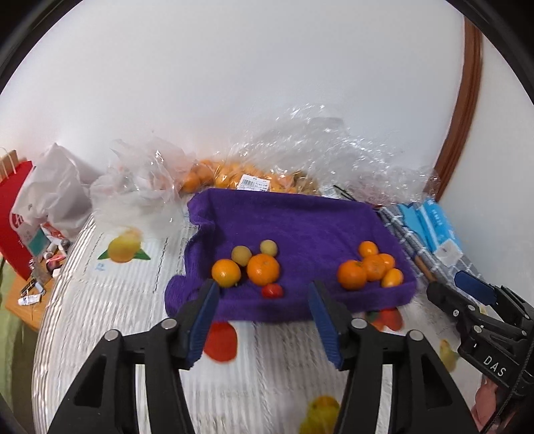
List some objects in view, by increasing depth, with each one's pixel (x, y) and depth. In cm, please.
- orange fruit: [227, 273], 23.0 cm
- red tomato: [272, 290], 23.0 cm
- orange fruit: [262, 269], 24.1 cm
- clear plastic bag: [140, 191], 24.9 cm
- orange fruit: [351, 275], 25.2 cm
- orange fruit: [394, 277], 26.2 cm
- orange fruit: [374, 267], 27.0 cm
- orange fruit: [389, 261], 28.4 cm
- orange fruit: [367, 248], 30.5 cm
- purple towel: [313, 235], 34.1 cm
- checkered cloth: [392, 217], 35.2 cm
- orange fruit: [191, 183], 36.7 cm
- orange fruit: [223, 179], 39.3 cm
- orange fruit: [206, 175], 39.4 cm
- clear plastic bag: [307, 149], 42.5 cm

